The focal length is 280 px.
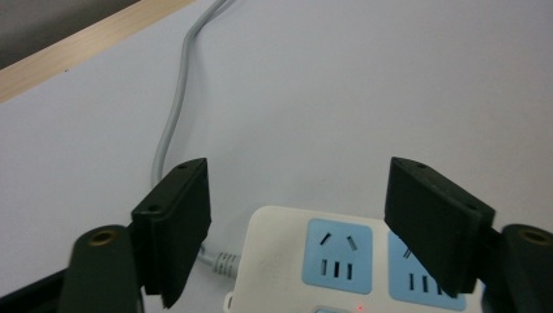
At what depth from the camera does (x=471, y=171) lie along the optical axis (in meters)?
0.199

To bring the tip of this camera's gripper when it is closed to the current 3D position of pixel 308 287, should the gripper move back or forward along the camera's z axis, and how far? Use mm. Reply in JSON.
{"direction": "forward", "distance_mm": 27}

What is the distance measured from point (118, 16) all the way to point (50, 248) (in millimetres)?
291

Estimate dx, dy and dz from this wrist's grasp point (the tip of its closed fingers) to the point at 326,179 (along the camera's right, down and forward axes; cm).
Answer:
(2.6, 0.9, 9.0)

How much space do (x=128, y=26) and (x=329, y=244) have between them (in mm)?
343

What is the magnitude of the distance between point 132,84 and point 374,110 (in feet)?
0.732

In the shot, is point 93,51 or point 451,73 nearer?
point 451,73

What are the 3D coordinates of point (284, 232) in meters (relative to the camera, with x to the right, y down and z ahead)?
(0.005, 0.042, 0.156)

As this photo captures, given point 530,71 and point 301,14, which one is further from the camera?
point 301,14

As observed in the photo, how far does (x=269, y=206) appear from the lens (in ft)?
0.540

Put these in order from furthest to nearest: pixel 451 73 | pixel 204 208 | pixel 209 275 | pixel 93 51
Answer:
pixel 93 51
pixel 451 73
pixel 209 275
pixel 204 208

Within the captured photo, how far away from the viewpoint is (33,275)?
182 mm

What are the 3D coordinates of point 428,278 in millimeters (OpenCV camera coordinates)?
(75, 60, 138)

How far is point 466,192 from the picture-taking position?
76mm

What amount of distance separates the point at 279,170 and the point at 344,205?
5.3 centimetres

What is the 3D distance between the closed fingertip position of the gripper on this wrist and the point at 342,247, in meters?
0.059

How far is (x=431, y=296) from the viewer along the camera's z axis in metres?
0.134

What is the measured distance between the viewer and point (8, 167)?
228 mm

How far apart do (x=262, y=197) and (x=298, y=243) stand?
54 mm

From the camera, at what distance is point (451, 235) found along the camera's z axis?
0.073m

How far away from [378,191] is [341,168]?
0.099 feet

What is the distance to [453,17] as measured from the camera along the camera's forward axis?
288 millimetres

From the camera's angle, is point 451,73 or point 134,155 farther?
point 451,73

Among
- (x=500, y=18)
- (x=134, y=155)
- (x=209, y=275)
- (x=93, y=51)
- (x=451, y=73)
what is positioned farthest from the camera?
(x=93, y=51)

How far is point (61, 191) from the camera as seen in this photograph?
0.699 ft

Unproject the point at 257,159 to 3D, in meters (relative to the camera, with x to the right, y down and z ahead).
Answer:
(-0.014, 0.002, 0.215)

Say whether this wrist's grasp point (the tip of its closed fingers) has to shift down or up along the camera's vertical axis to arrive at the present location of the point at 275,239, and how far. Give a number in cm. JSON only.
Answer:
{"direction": "down", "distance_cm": 3.8}
